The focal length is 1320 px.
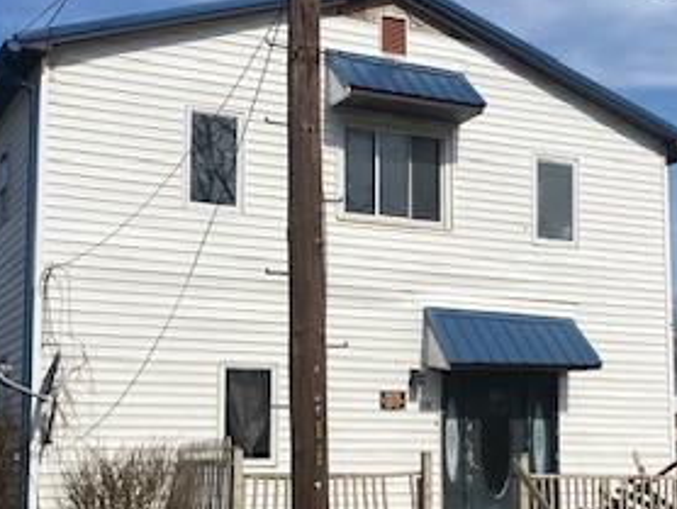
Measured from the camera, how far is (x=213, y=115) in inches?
668

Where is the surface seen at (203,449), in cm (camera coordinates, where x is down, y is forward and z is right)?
(232, 1566, -161)

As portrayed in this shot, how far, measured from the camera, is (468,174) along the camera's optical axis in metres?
18.3

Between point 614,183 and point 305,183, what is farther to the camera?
point 614,183

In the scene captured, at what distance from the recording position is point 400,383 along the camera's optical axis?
17.3 m

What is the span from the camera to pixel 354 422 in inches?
668

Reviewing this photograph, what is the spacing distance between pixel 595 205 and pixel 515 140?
1.58 meters

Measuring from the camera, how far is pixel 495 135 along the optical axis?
18.6 m

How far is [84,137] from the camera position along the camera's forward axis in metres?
16.1

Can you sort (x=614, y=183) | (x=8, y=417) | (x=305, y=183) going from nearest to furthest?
(x=305, y=183) → (x=8, y=417) → (x=614, y=183)

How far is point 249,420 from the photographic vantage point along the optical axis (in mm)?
16447

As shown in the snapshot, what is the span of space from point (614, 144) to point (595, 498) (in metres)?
5.38

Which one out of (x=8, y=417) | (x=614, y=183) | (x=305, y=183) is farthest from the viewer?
(x=614, y=183)

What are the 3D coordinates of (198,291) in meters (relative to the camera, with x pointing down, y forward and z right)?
(0.46, 16.43, -1.73)

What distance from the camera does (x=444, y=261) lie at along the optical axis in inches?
705

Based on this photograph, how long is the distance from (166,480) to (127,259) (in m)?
2.87

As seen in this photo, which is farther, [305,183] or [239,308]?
[239,308]

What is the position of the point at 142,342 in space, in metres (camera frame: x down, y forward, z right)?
(1.06, 16.01, -2.36)

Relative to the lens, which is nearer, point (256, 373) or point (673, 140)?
point (256, 373)

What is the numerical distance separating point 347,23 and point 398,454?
5.80 meters

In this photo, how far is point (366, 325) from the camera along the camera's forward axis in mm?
17230

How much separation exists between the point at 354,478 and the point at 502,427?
2974mm

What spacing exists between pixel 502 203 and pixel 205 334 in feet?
15.7
